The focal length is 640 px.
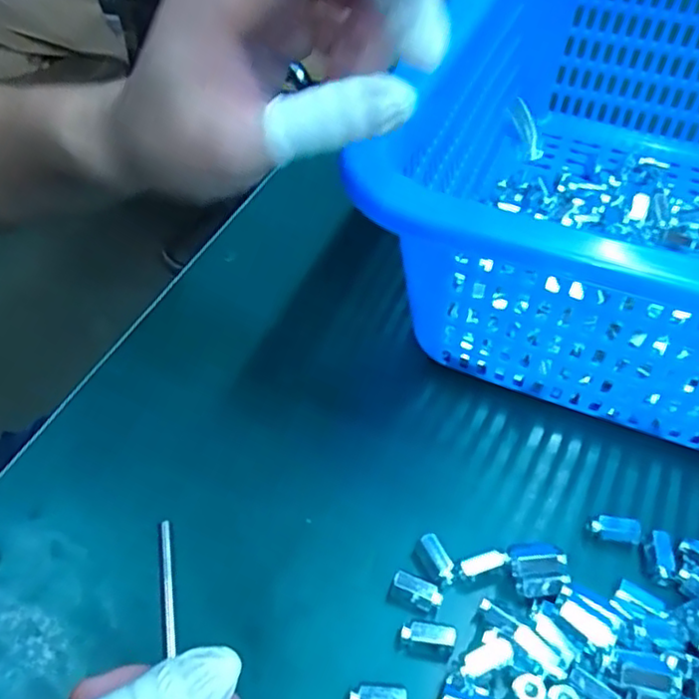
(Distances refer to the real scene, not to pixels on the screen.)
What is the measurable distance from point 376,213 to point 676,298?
109 millimetres

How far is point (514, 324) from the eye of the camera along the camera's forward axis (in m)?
0.290

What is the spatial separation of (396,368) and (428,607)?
12.9 cm

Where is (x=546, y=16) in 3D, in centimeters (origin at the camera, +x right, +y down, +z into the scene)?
(14.3, -24.3, 46.6)

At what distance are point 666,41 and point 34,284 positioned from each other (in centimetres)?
150.5

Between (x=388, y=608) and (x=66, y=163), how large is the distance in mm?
227

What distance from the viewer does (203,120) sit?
0.203m

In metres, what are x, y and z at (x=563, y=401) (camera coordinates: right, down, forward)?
(0.110, 0.027, 0.329)

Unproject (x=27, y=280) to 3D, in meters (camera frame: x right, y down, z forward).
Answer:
(-0.792, -0.170, 1.574)

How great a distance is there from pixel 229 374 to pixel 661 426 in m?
0.222

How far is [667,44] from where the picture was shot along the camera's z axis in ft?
1.503

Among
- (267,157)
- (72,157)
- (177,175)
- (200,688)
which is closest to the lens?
(200,688)

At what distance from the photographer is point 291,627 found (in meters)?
0.268

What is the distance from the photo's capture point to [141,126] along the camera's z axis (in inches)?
8.63

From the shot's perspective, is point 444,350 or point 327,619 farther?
point 444,350

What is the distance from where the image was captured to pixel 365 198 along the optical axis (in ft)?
0.806

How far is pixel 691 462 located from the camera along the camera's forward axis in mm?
317

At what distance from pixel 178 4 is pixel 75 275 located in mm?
1559

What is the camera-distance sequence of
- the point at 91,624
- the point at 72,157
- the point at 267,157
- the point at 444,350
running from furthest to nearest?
the point at 444,350, the point at 91,624, the point at 72,157, the point at 267,157

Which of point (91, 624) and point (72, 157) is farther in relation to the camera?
point (91, 624)

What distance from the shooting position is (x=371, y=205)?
24.4 centimetres

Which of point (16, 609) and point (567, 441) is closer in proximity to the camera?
point (16, 609)

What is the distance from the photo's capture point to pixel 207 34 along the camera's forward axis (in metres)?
0.199
